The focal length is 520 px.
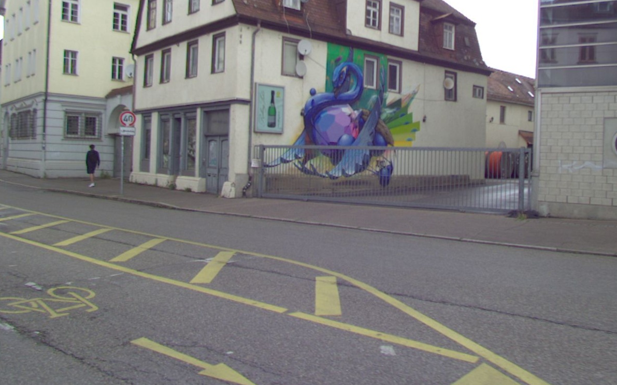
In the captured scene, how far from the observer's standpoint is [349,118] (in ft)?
74.6

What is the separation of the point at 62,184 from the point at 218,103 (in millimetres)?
12772

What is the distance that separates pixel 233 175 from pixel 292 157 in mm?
2652

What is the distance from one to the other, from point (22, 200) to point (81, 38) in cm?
1275

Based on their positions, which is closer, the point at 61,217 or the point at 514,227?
the point at 514,227

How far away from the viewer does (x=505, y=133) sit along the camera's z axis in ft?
152

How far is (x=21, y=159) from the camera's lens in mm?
32643

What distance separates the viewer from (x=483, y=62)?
2865cm

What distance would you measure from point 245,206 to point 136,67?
494 inches

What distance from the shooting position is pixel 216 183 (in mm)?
21254

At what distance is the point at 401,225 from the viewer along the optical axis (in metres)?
13.4

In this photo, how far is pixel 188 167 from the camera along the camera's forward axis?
75.8 feet

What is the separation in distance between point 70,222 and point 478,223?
34.8 feet

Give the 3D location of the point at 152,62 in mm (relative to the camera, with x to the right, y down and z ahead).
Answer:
(-7601, -6199, 25642)

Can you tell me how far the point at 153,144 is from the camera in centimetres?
2537

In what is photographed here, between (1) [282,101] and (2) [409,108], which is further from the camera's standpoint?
(2) [409,108]

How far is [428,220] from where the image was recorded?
14.7 metres

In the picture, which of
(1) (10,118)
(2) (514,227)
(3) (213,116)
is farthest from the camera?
(1) (10,118)

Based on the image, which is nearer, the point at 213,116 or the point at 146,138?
the point at 213,116

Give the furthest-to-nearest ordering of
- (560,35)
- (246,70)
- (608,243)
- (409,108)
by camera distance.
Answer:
(409,108) > (246,70) > (560,35) > (608,243)

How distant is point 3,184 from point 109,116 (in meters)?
6.18

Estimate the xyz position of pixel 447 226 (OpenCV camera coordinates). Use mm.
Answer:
(3650, 858, 13402)

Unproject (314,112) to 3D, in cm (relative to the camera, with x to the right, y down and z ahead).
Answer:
(28, -331, 2174)
